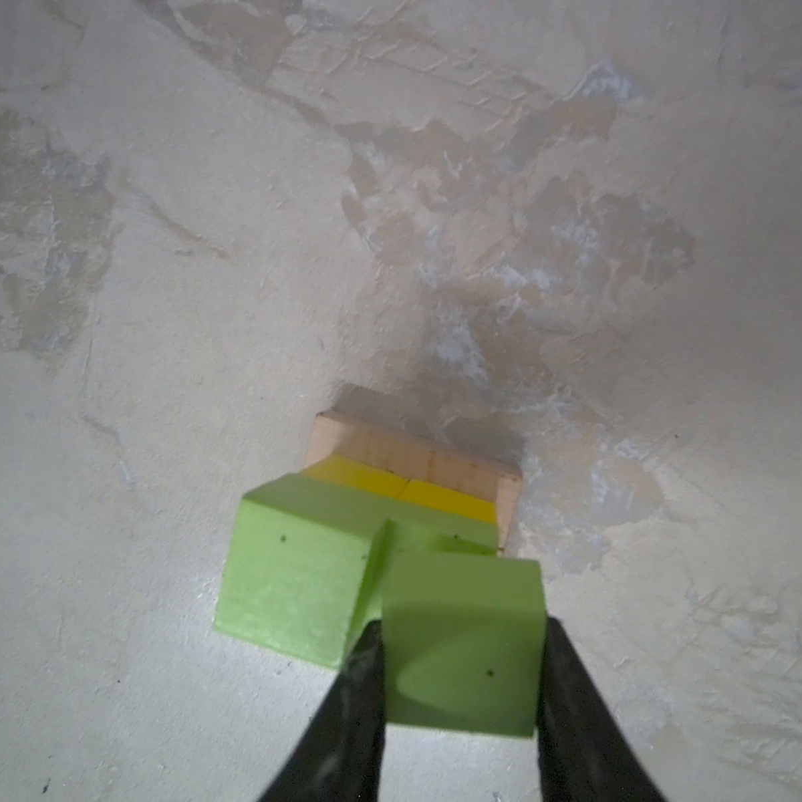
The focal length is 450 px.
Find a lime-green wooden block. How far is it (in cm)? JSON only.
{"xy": [466, 619], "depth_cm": 8.5}
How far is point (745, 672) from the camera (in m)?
0.167
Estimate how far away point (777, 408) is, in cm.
16.1
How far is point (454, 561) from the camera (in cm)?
9.5
